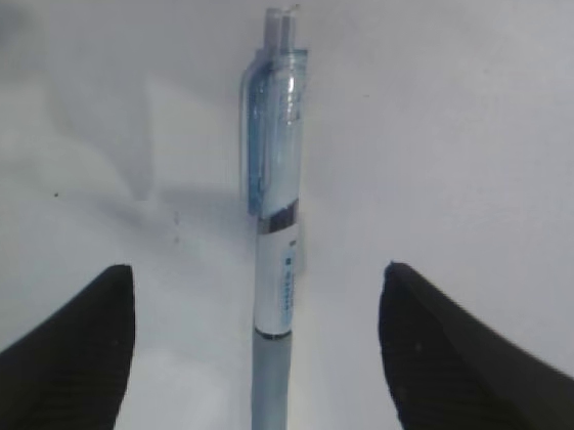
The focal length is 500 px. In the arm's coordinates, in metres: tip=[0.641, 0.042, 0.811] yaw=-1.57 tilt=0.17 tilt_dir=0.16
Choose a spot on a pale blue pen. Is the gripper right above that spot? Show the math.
Pale blue pen: at (276, 216)
Going straight down, the gripper lands at: (257, 259)
Error right in the image ~ 0.006 m
Error up in the image ~ 0.013 m
Image right, in the arm's axes = (cos(yaw), sin(yaw)) = (cos(-1.57), sin(-1.57)) = (0.001, -1.000)
Image up, in the arm's axes = (-sin(yaw), cos(yaw)) = (1.000, 0.001)
Move = error right * image right + error up * image up = 0.006 * (0.001, -1.000) + 0.013 * (1.000, 0.001) = (0.013, -0.006) m
Goal = tip + move = (0.641, 0.042) + (0.013, -0.006) = (0.654, 0.036) m
Length of the move = sqrt(0.013**2 + (-0.006)**2) = 0.014 m
Lined up (within 0.02 m)? 0.014 < 0.02, so yes
